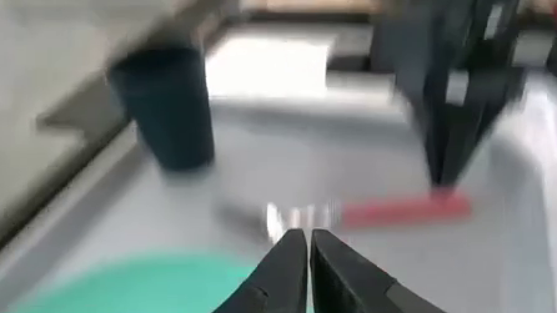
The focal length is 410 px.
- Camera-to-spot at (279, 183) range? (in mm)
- 353 millimetres.
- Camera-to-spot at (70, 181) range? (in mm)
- 383 millimetres.
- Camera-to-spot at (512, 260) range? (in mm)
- 274 millimetres.
